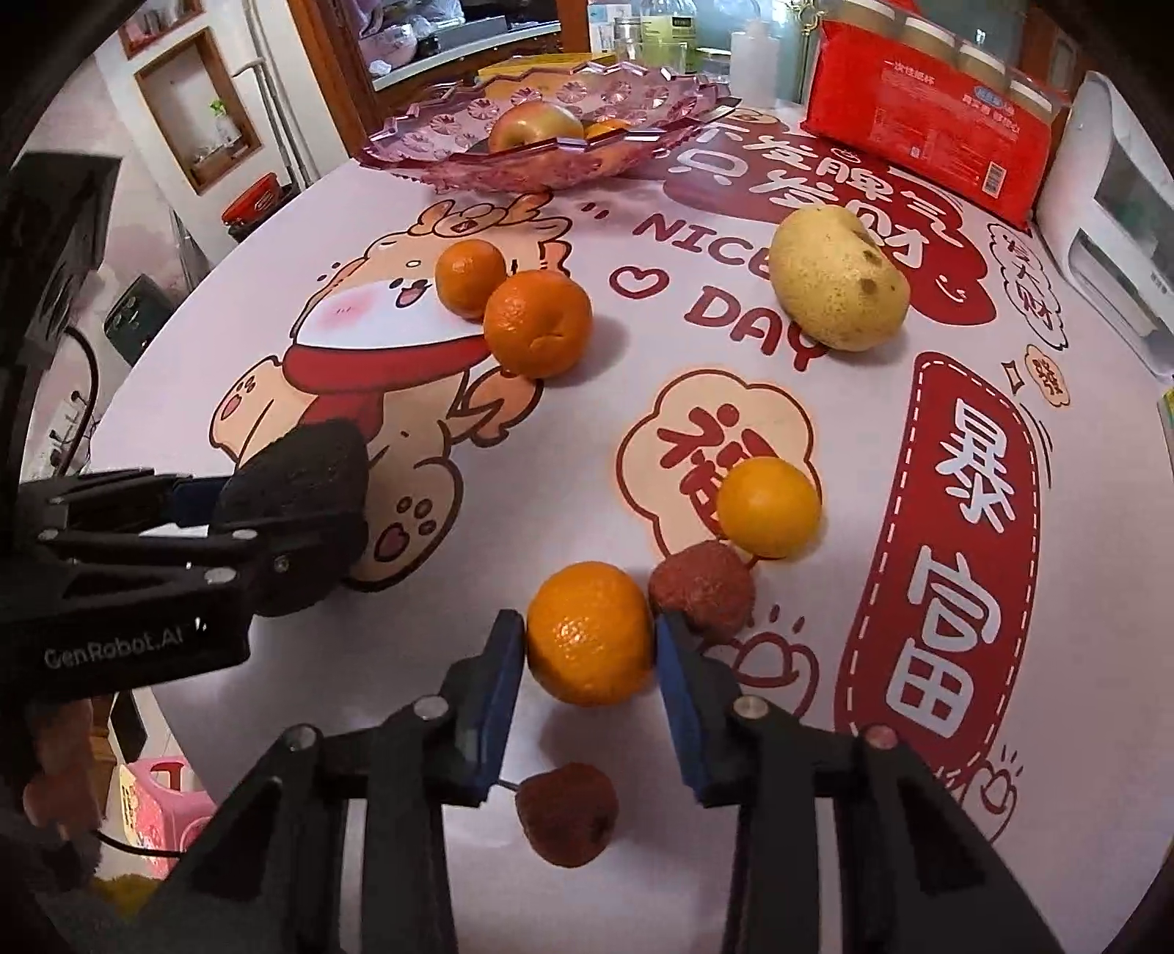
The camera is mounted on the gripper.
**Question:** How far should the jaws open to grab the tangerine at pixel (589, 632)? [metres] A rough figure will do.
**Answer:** 0.03 metres, roughly.

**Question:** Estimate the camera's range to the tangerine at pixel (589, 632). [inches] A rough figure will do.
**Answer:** Somewhere near 4 inches.

